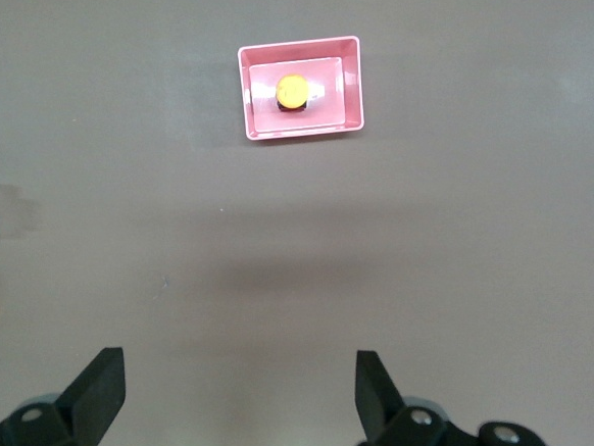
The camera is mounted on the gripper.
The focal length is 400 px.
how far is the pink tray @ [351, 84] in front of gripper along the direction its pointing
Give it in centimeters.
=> 36.7
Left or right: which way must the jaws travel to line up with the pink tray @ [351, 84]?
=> right
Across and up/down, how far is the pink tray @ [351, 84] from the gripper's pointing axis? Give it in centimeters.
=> right by 11.9; up by 18.9
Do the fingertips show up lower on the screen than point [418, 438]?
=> no
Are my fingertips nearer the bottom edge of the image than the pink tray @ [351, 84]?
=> yes
